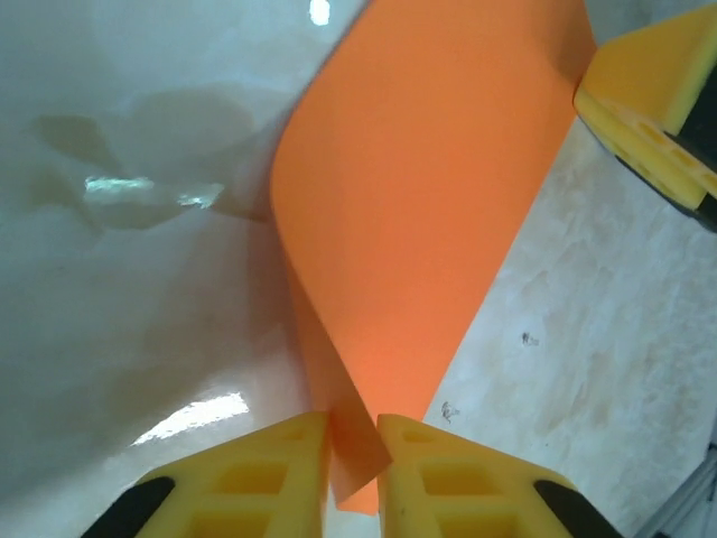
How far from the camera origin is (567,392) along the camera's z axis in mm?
228

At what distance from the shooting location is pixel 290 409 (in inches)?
4.75

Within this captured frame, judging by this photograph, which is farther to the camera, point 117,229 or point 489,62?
point 489,62

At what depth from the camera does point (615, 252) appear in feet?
0.750

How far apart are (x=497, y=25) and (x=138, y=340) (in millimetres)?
136

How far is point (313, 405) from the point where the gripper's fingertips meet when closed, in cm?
3.0

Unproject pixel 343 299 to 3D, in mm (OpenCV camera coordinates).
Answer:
(-2, 7, 122)

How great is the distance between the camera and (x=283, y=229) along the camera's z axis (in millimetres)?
107

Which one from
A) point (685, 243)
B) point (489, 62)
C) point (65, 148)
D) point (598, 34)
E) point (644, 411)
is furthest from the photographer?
point (644, 411)

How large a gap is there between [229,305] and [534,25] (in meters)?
0.136

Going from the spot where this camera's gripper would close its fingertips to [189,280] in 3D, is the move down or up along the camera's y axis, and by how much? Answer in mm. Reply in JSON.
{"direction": "up", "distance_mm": 33}

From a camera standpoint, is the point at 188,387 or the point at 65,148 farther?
the point at 188,387

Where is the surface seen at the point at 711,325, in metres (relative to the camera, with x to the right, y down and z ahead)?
(0.325, 0.048, 0.393)

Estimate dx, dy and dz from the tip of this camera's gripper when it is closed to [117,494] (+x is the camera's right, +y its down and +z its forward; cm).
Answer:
(-5.2, 1.5, 0.2)

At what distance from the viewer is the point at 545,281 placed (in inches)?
7.46

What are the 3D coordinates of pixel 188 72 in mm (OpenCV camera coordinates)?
(-32, -40, 87)

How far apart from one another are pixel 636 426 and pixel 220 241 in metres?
0.342

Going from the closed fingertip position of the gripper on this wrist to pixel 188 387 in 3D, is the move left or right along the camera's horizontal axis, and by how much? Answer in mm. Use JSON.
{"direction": "left", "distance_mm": 38}

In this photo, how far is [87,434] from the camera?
0.090 metres

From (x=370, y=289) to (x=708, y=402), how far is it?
50.4 centimetres

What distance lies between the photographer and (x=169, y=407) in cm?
9.9

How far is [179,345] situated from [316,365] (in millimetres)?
35

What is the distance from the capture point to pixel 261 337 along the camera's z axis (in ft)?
0.362

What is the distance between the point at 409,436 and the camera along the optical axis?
79 mm

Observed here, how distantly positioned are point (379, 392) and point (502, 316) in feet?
0.215

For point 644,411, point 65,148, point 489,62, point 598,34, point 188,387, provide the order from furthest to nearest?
point 644,411
point 598,34
point 489,62
point 188,387
point 65,148

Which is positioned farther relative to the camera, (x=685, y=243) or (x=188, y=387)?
(x=685, y=243)
